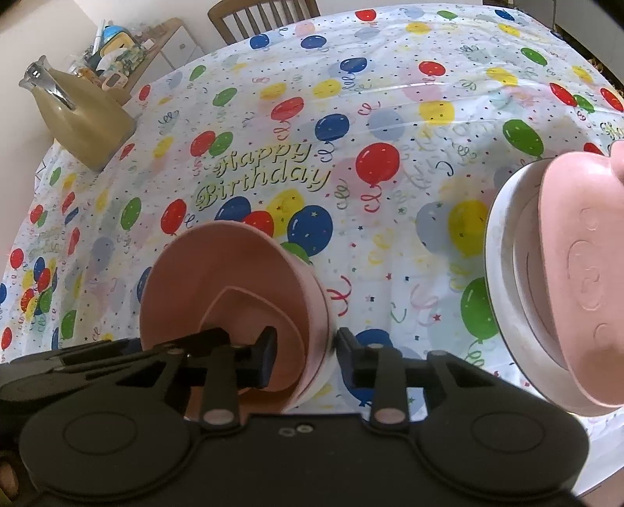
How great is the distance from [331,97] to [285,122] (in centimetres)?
6.6

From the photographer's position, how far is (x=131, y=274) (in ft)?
1.024

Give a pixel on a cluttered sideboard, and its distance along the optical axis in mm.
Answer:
(116, 51), 600 mm

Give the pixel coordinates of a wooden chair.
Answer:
(261, 15)

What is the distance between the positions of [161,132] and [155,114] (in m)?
0.091

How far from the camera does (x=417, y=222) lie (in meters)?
0.224

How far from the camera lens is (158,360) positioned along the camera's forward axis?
8.2 centimetres

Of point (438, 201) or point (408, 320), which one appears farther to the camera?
point (438, 201)

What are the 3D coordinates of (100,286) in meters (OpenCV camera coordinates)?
(-0.284, 0.030, 0.327)

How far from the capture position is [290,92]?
0.340 m

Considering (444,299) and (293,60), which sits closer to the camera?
(444,299)

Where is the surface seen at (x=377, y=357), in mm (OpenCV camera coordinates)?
(24, 31, 93)

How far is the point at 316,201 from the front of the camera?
0.262 metres

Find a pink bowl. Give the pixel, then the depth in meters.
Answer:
(219, 272), 0.163 meters

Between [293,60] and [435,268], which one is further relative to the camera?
[293,60]

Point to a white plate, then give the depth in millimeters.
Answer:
(503,249), 169 millimeters

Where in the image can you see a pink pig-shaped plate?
(576, 272)

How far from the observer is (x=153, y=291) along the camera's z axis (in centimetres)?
14.9

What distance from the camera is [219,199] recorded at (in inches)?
11.97

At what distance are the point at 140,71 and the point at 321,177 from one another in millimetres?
819

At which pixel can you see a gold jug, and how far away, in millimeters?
[82,116], 365 millimeters

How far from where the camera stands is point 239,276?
0.535ft

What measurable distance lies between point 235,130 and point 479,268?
323 mm
